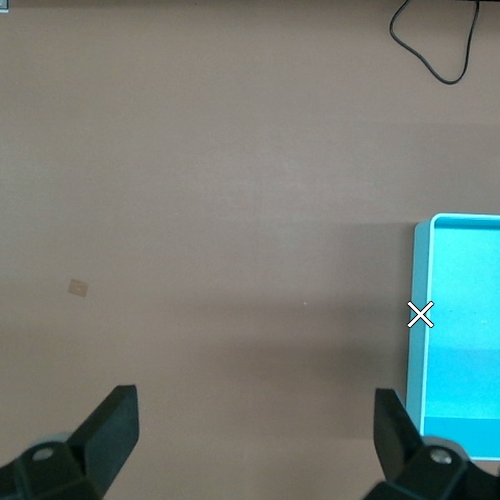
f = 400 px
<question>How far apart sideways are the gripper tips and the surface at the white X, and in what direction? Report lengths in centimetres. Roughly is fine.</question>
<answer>right by 20 centimetres</answer>
